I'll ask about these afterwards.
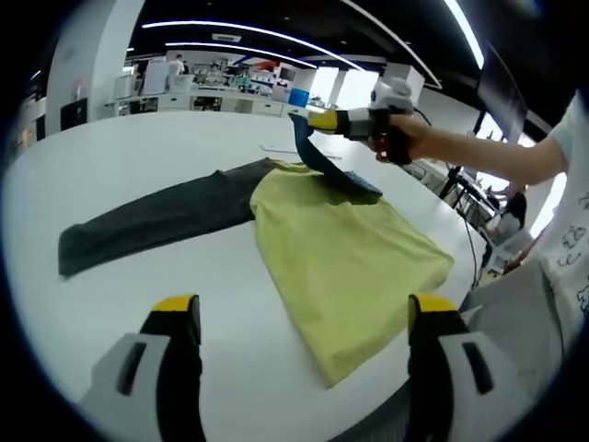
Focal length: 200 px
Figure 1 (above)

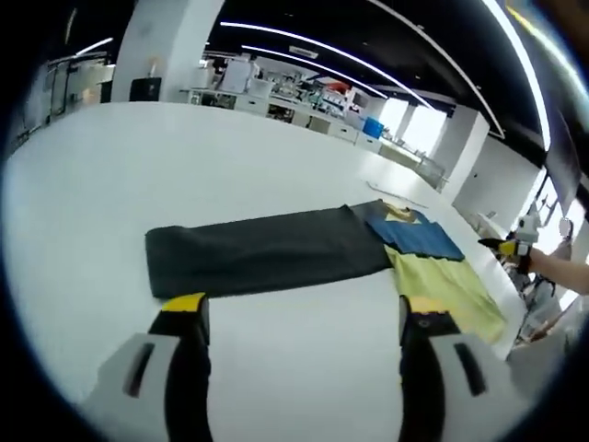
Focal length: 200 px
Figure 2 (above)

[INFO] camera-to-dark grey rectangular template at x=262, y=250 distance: 21.4 centimetres
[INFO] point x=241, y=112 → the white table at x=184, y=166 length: 71.5 centimetres
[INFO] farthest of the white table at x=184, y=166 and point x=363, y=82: point x=363, y=82
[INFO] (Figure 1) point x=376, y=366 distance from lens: 14.0 centimetres
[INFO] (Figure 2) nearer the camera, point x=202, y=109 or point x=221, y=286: point x=221, y=286
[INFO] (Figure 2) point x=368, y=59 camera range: 376.4 centimetres
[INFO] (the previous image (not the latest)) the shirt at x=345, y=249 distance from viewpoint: 27.1 centimetres
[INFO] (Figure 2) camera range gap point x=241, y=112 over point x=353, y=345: 71.1 centimetres
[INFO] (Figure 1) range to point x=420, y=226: 41.7 centimetres
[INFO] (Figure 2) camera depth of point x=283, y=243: 23.5 centimetres
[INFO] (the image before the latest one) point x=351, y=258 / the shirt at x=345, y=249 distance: 1.7 centimetres
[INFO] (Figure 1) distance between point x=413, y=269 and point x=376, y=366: 18.3 centimetres
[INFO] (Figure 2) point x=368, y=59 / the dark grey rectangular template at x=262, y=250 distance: 584.5 centimetres
